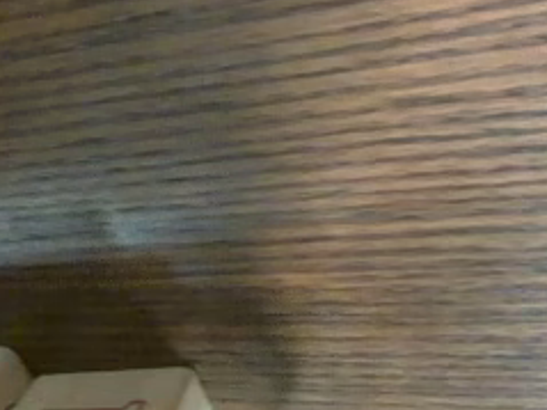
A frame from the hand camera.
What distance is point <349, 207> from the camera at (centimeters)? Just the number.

9.1

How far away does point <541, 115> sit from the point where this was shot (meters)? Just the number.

0.081

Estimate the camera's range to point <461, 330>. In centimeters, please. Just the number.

9.6

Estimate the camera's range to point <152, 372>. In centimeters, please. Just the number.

11.2

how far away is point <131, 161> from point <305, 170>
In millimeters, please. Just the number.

23

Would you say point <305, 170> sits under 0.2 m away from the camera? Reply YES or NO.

YES

